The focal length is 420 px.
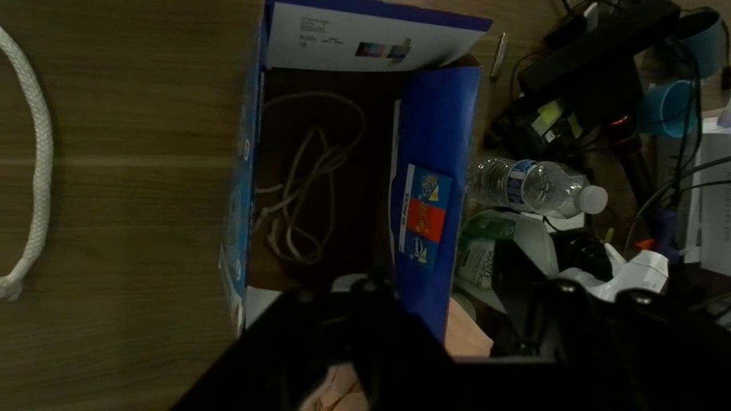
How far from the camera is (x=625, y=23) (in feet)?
1.630

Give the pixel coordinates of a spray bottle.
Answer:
(485, 252)

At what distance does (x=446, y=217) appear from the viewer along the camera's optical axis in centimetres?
32.7

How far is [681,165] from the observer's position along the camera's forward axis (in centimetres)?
63.7

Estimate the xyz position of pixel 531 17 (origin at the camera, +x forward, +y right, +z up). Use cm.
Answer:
(58.0, 22.8, 26.3)

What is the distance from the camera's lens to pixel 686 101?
587 millimetres

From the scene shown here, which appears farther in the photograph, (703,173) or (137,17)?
(703,173)

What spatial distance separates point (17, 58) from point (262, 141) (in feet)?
0.762

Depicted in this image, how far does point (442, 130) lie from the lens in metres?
0.326

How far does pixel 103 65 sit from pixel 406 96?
0.312 metres

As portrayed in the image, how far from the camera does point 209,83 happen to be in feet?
1.507

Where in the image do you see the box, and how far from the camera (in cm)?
(442, 115), 32.4 cm

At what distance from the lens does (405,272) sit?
37.8 centimetres

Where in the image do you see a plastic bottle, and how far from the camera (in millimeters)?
[525, 185], 465 millimeters

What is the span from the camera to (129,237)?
45.9 centimetres

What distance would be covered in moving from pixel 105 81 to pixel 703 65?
2.613 ft

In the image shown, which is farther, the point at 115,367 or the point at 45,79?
the point at 115,367

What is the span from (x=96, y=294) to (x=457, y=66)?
0.439m

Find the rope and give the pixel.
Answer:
(43,154)

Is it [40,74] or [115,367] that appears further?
[115,367]

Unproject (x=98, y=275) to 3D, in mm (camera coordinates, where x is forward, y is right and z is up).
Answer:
(455, -292, -74)
